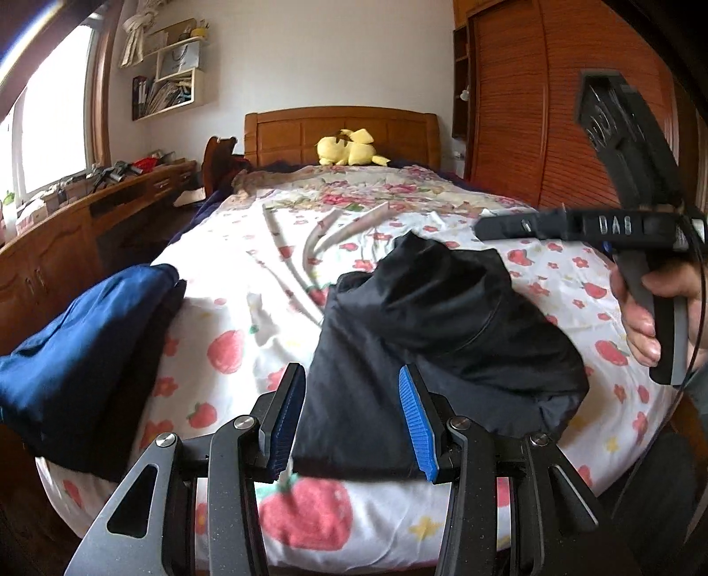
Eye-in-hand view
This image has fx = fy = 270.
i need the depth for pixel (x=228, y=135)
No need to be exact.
Close to 157 centimetres.
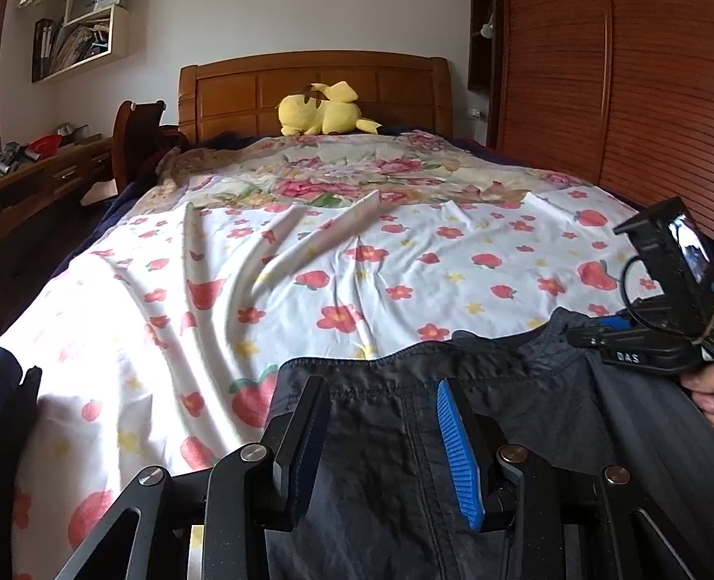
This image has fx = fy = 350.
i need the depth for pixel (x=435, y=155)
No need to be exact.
Close to 131 centimetres.
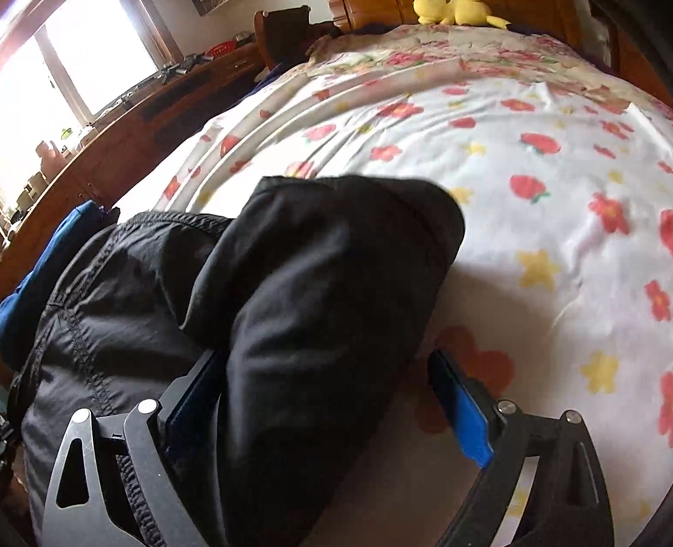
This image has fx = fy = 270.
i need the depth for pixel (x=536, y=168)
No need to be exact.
Close to 17 centimetres.
